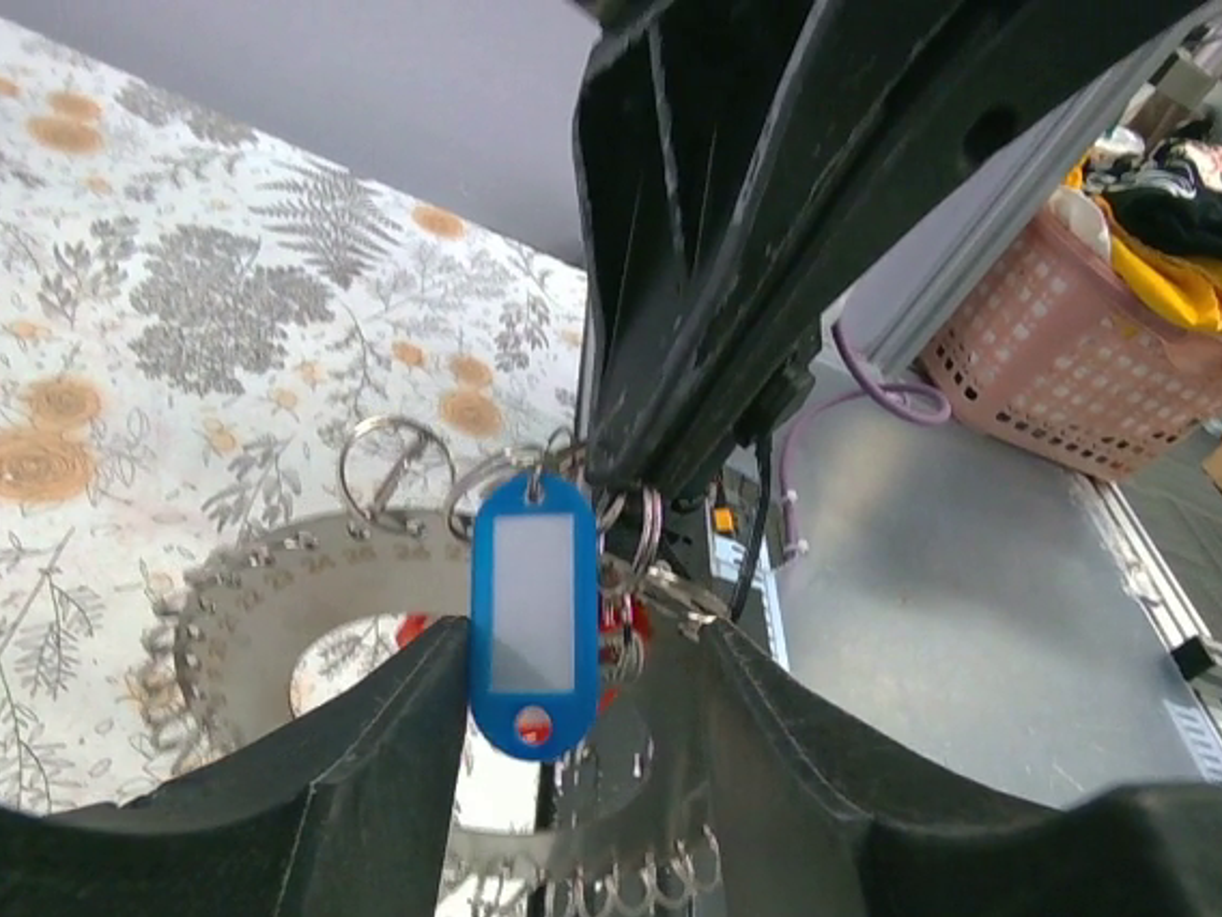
**Question:** what depth is the pink basket at
(Unit: cm)
**Answer:** 69.0 cm.

**Question:** How long is the blue-tagged key, measured along its longest visible side (cm)?
**Answer:** 4.9 cm.

**Question:** How much distance lies between the blue-tagged key located at (534, 610) and the pink basket located at (1081, 323), point to point (cm)?
**Answer:** 70.9 cm.

**Question:** How wide do my fingers need to spread to hold the blue-tagged key (cm)?
**Answer:** 2.2 cm.

